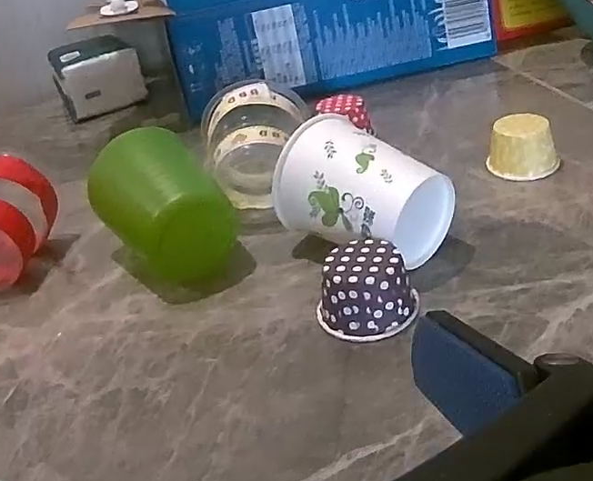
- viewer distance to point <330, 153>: 34.9cm
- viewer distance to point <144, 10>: 57.6cm
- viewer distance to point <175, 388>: 30.1cm
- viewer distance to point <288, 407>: 27.9cm
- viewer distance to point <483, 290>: 32.3cm
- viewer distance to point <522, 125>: 40.9cm
